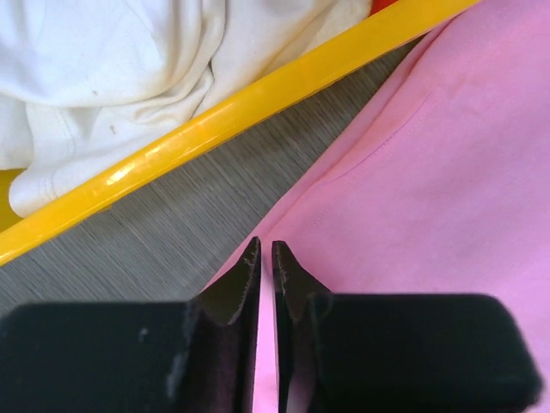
(1) need to line the fingers up with the bin at (407, 19), which way, left or right?
Solution: right
(2) What is the lateral distance, with direction, from the gripper tips to the pink cloth at (426, 200) (centimetres)?
Solution: right 8.2 cm
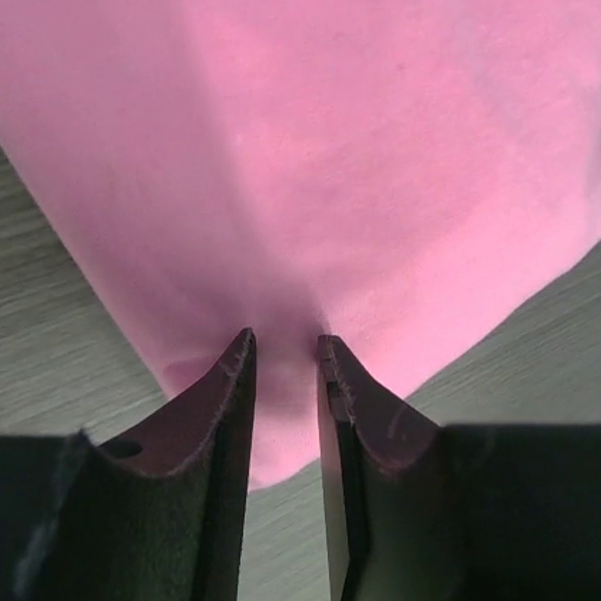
(3) What is the lateral distance, with direction, from the gripper tips to the pink cloth at (295, 132) (centimetres)?
Solution: right 0.2 cm
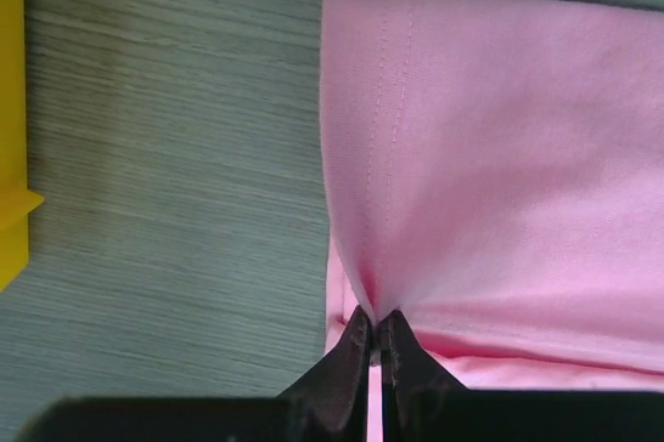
(4) What is the lateral distance, with direction, from the gripper tips to the yellow bin at (17, 202) (centimetres)?
Solution: left 12.2 cm
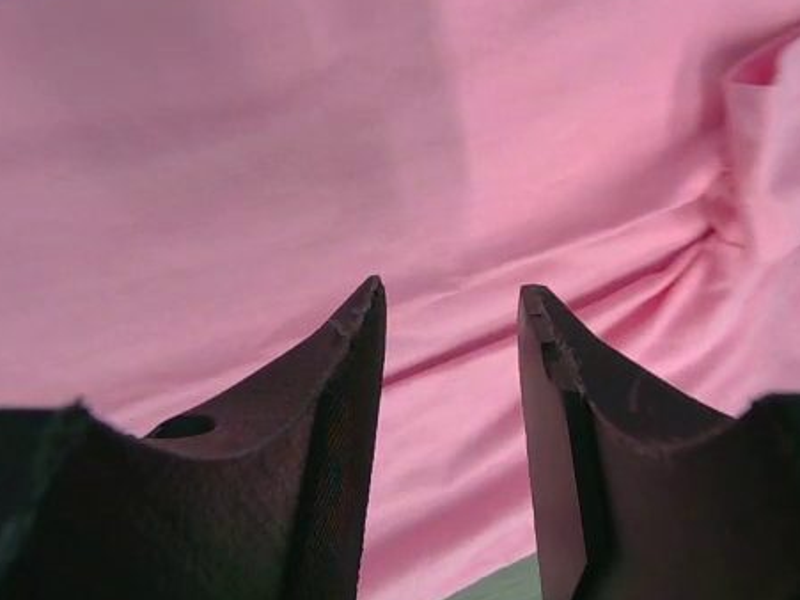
(5) What is the lateral distance, with direction, from the gripper tips to the pink cloth at (463, 73) (centimetres)?
Solution: right 0.2 cm
